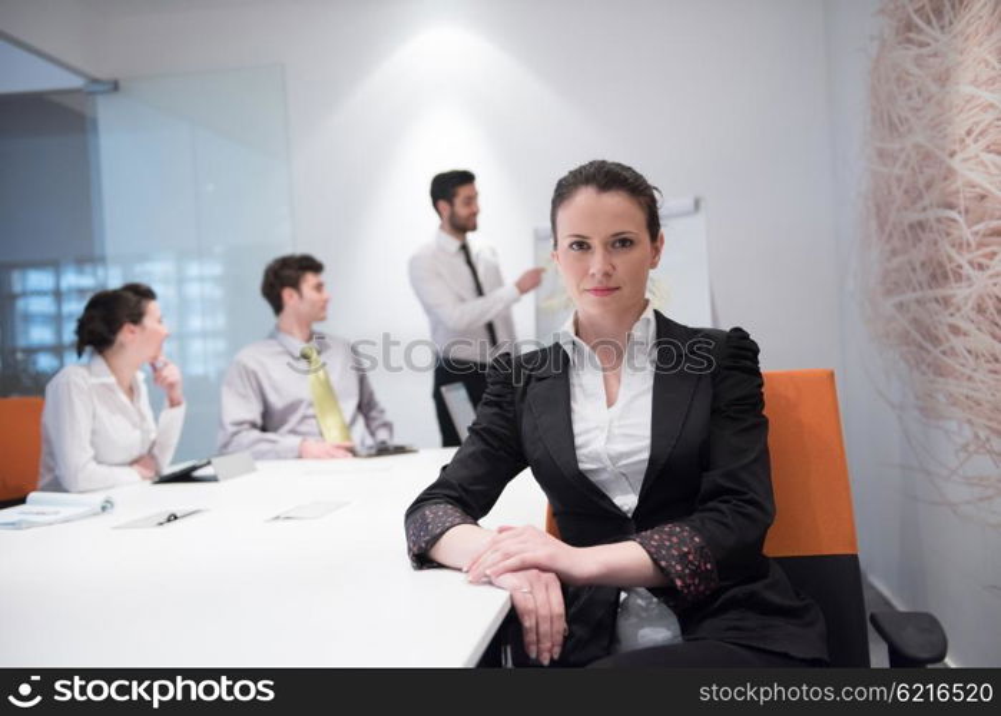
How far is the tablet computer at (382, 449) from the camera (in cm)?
292.0
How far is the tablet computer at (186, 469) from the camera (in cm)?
255.7
